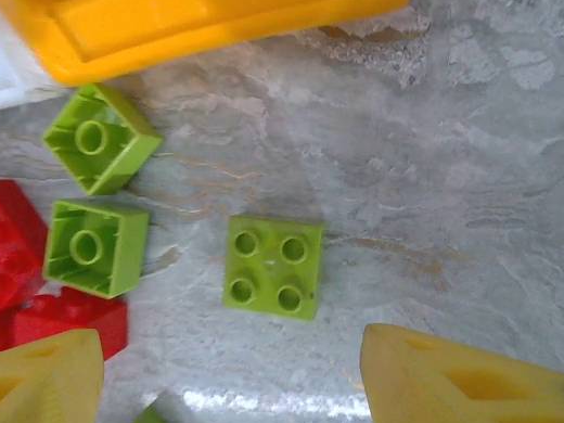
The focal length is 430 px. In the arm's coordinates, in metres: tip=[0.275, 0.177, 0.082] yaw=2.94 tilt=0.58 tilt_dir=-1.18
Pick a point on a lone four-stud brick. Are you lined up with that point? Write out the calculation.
Lone four-stud brick: pixel (273, 267)
Going straight down, the gripper lands at: (280, 299)
Gap right in the image: about -0.002 m
Gap up in the image: about 0.010 m
Image right, in the arm's axes = (cos(yaw), sin(yaw)) = (cos(2.94), sin(2.94)) = (-0.980, 0.200)
Image up, in the arm's axes = (-sin(yaw), cos(yaw)) = (-0.200, -0.980)
Move = gap right * image right + gap up * image up = -0.002 * (-0.980, 0.200) + 0.010 * (-0.200, -0.980) = (0.000, -0.010) m
New position = tip + move = (0.275, 0.177) + (0.000, -0.010) = (0.275, 0.167) m
Length of the move = sqrt(0.000^2 + (-0.010)^2) = 0.010 m
Lined up (within 0.02 m)? 0.010 < 0.02, so yes
